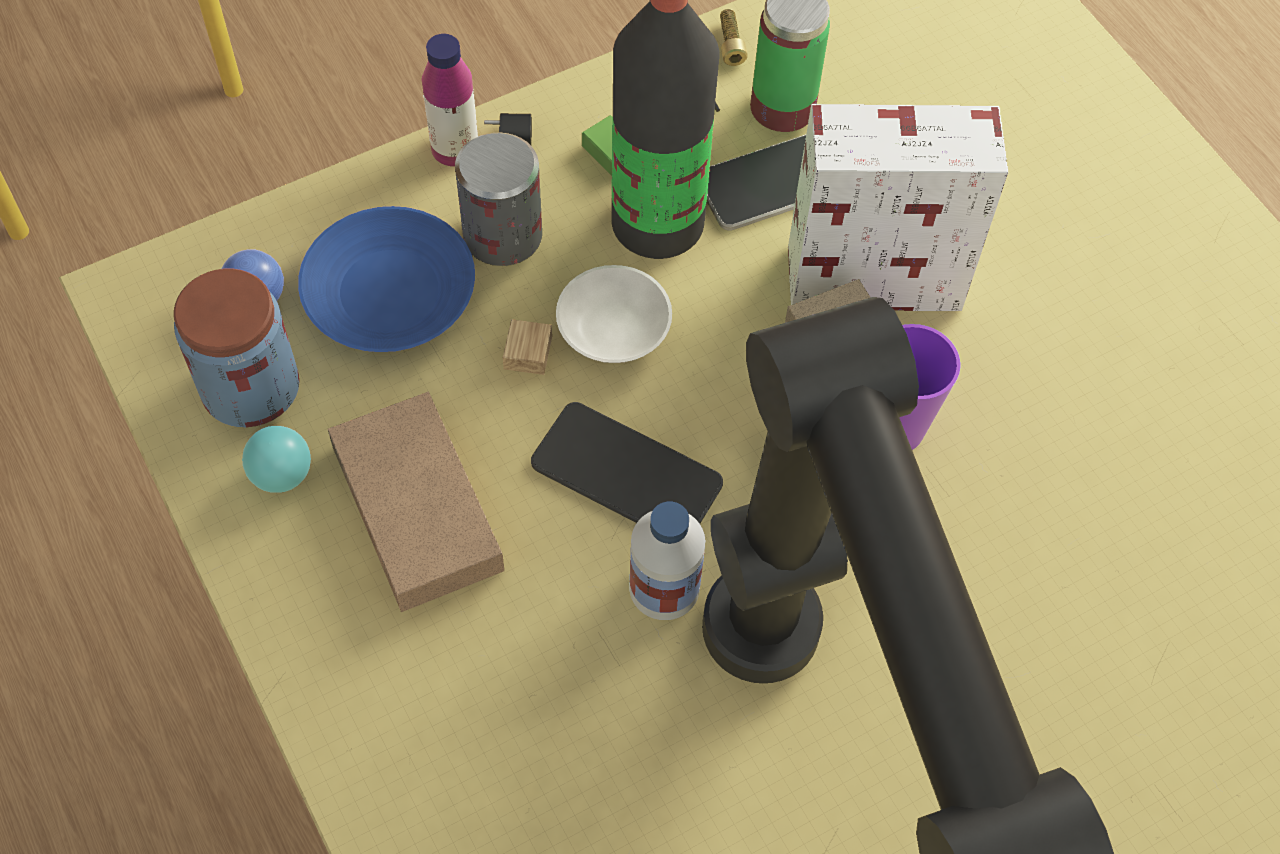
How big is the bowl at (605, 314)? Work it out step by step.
Physical span ≈ 10.3 cm
Opposite edges: (556, 314), (671, 314)
Span in the image = 671 − 556 = 115 px
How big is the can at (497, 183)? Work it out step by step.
Physical span ≈ 12.4 cm
Opposite edges: (495, 133), (502, 265)
Span in the image = √((502 − 495)² + (265 − 133)²) = 132 px
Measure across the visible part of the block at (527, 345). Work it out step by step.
Physical span ≈ 4.5 cm
Opposite edges: (524, 371), (531, 322)
Span in the image = √((531 − 524)² + (371 − 322)²) = 49 px
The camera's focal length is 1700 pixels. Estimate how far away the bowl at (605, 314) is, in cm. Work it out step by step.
Distance = focal length × physical span / span in the image = 1700 × 10.3 / 115 = 152.3 cm
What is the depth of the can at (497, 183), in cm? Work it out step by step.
Distance = focal length × physical span / span in the image = 1700 × 12.4 / 132 = 159.7 cm
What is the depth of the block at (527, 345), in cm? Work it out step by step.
Distance = focal length × physical span / span in the image = 1700 × 4.5 / 49 = 156.1 cm
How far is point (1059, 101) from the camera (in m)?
1.683
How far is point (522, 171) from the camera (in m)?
1.489
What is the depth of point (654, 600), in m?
1.370
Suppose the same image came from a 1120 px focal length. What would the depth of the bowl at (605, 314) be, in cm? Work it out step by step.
Distance = focal length × physical span / span in the image = 1120 × 10.3 / 115 = 100.3 cm
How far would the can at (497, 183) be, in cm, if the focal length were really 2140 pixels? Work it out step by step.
Distance = focal length × physical span / span in the image = 2140 × 12.4 / 132 = 201.0 cm
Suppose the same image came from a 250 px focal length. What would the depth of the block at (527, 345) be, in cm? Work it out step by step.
Distance = focal length × physical span / span in the image = 250 × 4.5 / 49 = 23.0 cm
